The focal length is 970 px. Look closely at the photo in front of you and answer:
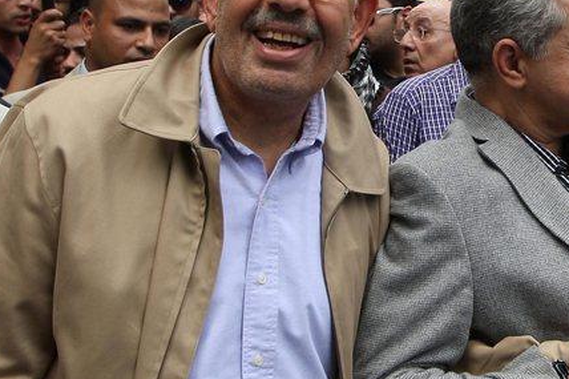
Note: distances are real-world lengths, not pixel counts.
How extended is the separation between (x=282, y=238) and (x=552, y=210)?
1.98ft

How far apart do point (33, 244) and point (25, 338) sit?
0.19 m

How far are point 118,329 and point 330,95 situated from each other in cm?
78

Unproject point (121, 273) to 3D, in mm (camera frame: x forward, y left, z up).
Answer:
(1846, 304, -155)

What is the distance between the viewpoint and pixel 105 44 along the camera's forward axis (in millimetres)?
4509

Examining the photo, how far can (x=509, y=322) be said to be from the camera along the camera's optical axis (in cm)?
211

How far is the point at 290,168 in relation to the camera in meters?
2.09

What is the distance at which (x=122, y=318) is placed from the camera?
185 cm

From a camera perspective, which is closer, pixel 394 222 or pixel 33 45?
pixel 394 222

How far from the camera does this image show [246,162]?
2.06 m

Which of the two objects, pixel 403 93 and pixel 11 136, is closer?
pixel 11 136

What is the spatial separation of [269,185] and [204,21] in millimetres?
446

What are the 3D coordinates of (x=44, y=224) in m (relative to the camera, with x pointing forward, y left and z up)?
(1.87, 0.46, -0.06)

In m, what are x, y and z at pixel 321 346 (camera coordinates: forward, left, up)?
(2.03, -0.08, -0.32)

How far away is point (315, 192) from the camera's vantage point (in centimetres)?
210

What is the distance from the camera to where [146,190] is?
1.89 meters

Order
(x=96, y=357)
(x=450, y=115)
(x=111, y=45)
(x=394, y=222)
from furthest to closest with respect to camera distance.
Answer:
(x=111, y=45)
(x=450, y=115)
(x=394, y=222)
(x=96, y=357)

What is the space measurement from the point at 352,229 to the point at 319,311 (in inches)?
7.5

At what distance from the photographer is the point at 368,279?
214 centimetres

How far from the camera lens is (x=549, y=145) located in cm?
231

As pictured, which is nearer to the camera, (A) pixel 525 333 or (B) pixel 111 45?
(A) pixel 525 333

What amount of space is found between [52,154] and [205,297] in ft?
1.31

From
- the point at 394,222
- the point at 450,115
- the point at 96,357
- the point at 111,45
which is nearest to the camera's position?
the point at 96,357
